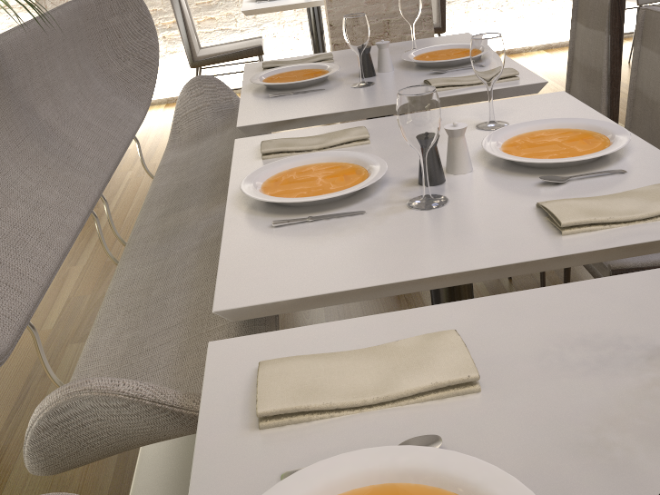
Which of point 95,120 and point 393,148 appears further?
point 95,120

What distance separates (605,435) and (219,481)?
1.40ft

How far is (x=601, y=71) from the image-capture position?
2.86 meters

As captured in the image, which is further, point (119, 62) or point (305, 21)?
point (305, 21)

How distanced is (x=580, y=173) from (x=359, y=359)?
78cm

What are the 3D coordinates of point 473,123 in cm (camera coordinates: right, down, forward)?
(37, -32, 204)

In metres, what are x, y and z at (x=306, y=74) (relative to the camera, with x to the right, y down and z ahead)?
(-0.08, -0.61, 2.79)

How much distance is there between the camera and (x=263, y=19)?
240 inches

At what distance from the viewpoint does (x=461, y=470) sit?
82cm

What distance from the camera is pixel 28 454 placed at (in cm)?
136

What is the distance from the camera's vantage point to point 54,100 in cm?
264

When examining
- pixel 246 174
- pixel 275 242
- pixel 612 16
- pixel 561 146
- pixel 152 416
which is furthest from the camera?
pixel 612 16

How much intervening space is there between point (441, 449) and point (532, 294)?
409 mm

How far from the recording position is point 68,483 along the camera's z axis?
7.17ft

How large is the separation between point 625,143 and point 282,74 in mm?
1489

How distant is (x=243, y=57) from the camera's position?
17.6 ft

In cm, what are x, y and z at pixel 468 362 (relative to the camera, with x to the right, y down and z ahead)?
(17, 14, 101)

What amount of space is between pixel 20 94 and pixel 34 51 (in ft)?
0.79

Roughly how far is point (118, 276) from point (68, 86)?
0.91m

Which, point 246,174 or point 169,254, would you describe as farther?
point 169,254

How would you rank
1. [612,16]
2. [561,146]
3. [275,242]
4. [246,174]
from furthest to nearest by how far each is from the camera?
[612,16] → [246,174] → [561,146] → [275,242]

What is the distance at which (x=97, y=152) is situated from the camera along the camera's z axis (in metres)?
2.63

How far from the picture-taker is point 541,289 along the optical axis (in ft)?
3.95
